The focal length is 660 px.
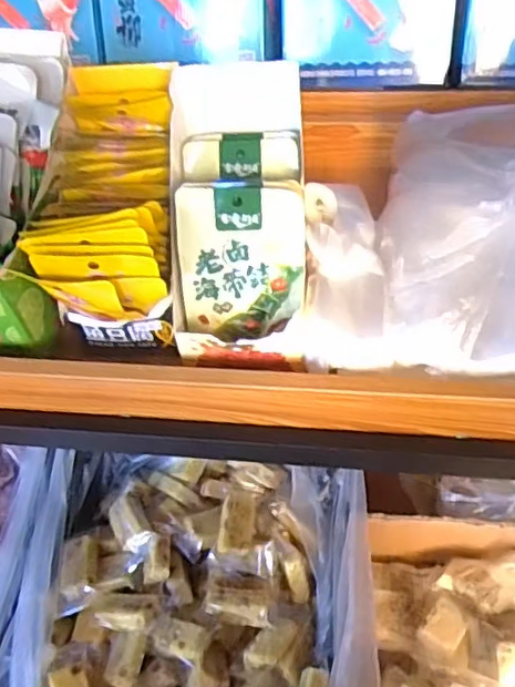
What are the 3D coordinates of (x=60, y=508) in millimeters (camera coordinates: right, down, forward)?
(-220, 186, 734)

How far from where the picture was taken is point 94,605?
68.2cm

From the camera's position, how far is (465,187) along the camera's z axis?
0.51 metres

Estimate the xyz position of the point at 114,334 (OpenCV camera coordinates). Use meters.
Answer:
(-0.112, -0.006, 0.524)

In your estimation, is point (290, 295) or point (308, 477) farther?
point (308, 477)

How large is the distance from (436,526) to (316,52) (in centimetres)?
50.4

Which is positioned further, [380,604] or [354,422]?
[380,604]

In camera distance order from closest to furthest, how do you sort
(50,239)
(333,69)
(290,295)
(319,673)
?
(50,239), (290,295), (319,673), (333,69)

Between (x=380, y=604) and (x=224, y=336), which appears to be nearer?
(x=224, y=336)

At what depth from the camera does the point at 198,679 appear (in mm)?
623

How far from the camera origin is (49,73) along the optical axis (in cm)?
53.8

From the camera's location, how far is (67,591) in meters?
0.69

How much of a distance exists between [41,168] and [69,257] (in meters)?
0.11

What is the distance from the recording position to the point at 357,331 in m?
0.48

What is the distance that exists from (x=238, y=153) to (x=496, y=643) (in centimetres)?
53.7

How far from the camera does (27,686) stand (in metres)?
0.60

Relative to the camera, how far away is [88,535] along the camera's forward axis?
28.69 inches

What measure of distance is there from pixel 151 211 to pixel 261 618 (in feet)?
1.37

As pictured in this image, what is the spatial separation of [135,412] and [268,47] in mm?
411

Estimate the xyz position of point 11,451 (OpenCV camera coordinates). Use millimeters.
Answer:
(-287, 128, 771)

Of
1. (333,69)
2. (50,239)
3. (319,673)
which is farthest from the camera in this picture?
(333,69)

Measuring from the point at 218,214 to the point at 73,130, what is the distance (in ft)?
0.54

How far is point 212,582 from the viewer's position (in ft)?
2.25
